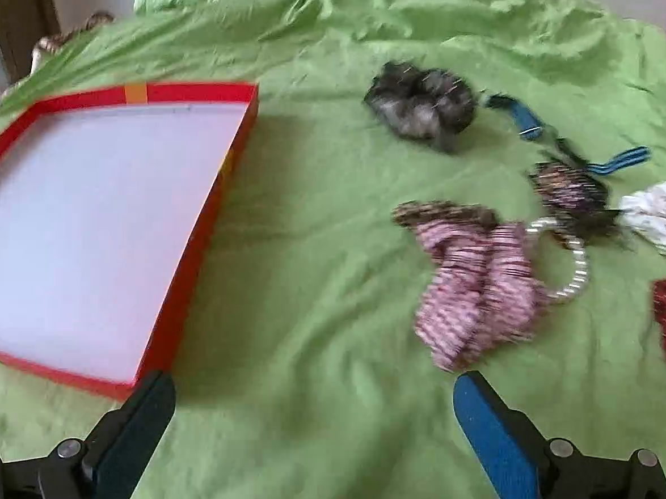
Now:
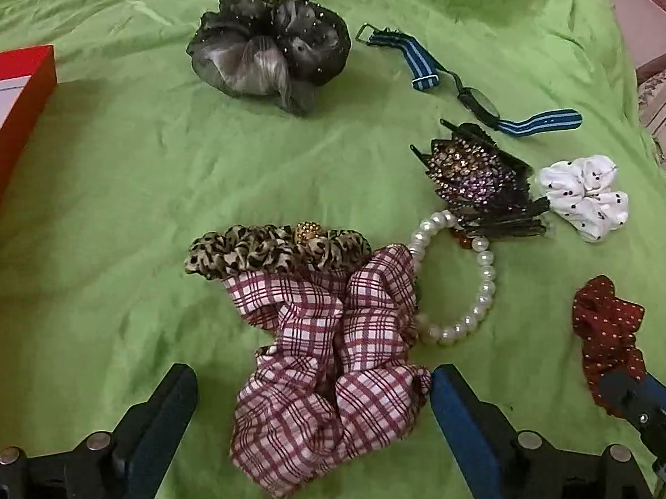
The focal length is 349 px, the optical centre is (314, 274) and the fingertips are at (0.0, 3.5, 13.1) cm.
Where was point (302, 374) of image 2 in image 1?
[466, 275]
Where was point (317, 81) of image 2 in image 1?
[455, 130]
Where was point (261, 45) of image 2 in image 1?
[420, 101]
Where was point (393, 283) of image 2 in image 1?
[519, 240]
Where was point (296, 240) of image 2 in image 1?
[463, 207]
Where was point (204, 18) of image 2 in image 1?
[375, 81]
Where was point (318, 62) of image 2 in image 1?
[457, 115]
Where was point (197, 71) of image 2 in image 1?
[375, 117]
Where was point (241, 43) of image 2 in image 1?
[405, 99]
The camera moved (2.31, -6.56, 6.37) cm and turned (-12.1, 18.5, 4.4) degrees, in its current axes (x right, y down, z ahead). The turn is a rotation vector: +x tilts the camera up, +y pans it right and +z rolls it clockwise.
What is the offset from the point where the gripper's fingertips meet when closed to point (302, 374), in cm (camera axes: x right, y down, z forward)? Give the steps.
Same point in image 1: (466, 275)
Lens distortion: small
Corrected for the turn = (466, 275) rotated by (12.1, -18.5, -4.4) degrees = (343, 196)
Disparity in y = 196 - 374 = -178 px
Pixels from centre = 196 - 274 = -78 px
Depth = (focal length * move down - pixels from centre * move ahead) / disparity = (349 * (-6.56) - (-78) * 6.37) / (-178) = (-2289.44 - (-496.86)) / (-178) = -1792.58 / (-178) = 10.1 cm
Right of the camera = (x - centre x) * depth / focal length = (302 - 314) * 10.1 / 349 = -0.3 cm
Down from the camera = (y - centre y) * depth / focal length = (374 - 274) * 10.1 / 349 = 2.9 cm
From the fingertips = (right, down, depth) - fingertips = (-0.3, 2.9, 10.1) - (0.0, 3.5, 13.1) = (-0.3, -0.6, -3.0) cm
Between the fingers? maybe
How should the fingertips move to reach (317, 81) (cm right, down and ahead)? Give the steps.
Same point in image 1: (455, 130)
Lens distortion: too large to triangulate
Depth ≈ 17.4 cm
Right of the camera ≈ 0.2 cm
Down from the camera ≈ -10.8 cm
From the fingertips = (right, down, depth) - fingertips = (0.2, -10.8, 17.4) - (0.0, 3.5, 13.1) = (0.2, -14.3, 4.3) cm
Between the fingers? no
